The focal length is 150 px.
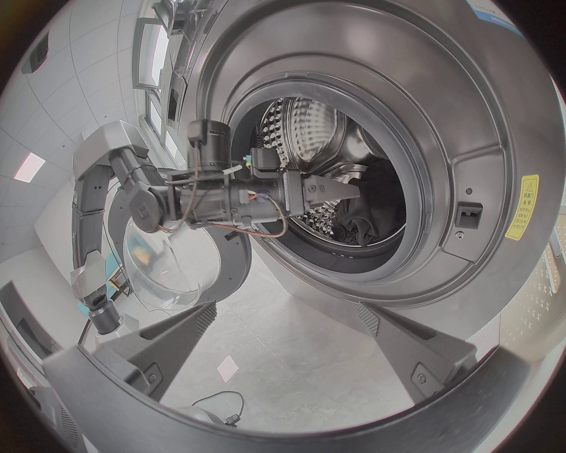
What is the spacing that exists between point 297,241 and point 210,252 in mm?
219

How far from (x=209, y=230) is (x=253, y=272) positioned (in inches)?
24.63

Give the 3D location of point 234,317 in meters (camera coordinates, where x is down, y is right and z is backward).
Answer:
(0.451, -0.240, -0.669)

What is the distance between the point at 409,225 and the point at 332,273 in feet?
0.623

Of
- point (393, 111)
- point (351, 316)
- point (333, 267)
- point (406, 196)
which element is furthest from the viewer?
point (351, 316)

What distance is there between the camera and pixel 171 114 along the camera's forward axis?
252mm

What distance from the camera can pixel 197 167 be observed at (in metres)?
0.147

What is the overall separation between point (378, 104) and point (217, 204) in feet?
0.568

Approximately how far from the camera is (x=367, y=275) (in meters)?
0.210

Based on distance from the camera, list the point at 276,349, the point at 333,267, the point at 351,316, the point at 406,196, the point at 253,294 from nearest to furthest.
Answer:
1. the point at 406,196
2. the point at 333,267
3. the point at 351,316
4. the point at 276,349
5. the point at 253,294

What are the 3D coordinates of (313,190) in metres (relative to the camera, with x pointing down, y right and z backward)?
(-0.039, 0.033, -0.166)

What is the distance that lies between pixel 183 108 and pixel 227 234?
0.286 meters

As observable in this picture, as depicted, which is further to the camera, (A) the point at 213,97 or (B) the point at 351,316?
(B) the point at 351,316

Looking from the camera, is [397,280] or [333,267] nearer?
[397,280]

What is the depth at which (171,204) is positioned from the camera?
15.5 cm

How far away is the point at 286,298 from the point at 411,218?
0.633 m

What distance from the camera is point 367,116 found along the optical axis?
0.285 feet

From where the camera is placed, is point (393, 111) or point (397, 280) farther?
point (397, 280)

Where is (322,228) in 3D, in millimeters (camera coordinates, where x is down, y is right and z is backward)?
(5, 96, -371)

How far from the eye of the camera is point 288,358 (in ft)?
1.379

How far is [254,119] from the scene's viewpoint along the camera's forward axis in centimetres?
18.8

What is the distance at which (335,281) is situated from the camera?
291 millimetres

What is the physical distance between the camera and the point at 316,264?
1.018ft
